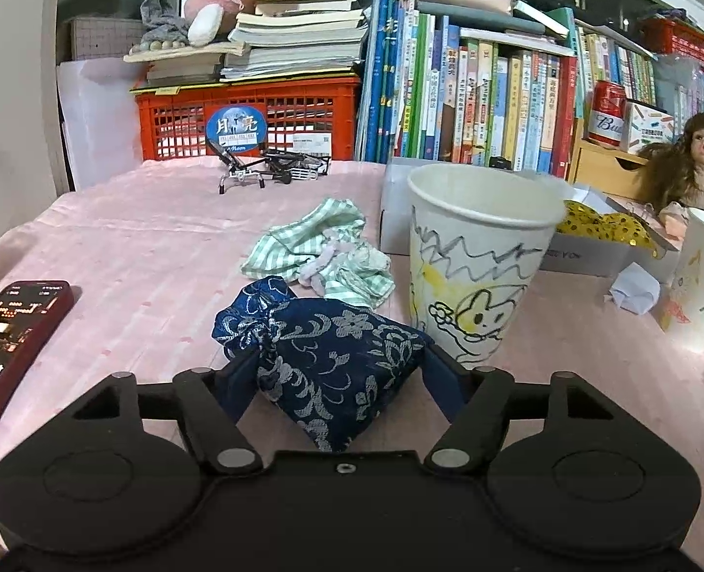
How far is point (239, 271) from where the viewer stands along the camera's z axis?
25.7 cm

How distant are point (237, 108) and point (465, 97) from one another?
1.195ft

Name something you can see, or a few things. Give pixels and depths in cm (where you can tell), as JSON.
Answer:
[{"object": "green checked cloth", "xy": [316, 250], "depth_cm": 21.0}, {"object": "dark red phone", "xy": [0, 347]}, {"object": "red crate", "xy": [250, 116], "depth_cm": 51.1}, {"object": "grey box", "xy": [588, 243], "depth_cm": 25.3}, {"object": "rabbit drawing", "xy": [480, 315], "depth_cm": 15.9}, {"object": "dark blue floral pouch", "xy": [328, 352], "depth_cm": 13.9}]

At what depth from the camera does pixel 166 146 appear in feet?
1.789

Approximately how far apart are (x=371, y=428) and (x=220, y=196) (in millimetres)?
341

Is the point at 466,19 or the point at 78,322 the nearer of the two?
the point at 78,322

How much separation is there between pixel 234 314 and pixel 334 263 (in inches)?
2.54

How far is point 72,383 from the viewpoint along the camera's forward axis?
0.490ft

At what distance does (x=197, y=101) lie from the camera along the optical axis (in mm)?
495

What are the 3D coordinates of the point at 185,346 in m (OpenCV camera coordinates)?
(-0.091, 0.035, 0.186)

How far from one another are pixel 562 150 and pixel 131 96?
74.1 cm

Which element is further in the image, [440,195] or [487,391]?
[440,195]

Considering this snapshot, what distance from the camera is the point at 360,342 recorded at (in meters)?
0.143

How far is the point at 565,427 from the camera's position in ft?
0.209

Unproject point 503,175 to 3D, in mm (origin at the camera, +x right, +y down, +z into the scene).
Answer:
(82, -59, 179)

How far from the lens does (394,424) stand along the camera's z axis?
0.497 ft

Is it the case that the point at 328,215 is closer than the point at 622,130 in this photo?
Yes

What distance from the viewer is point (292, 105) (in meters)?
0.497
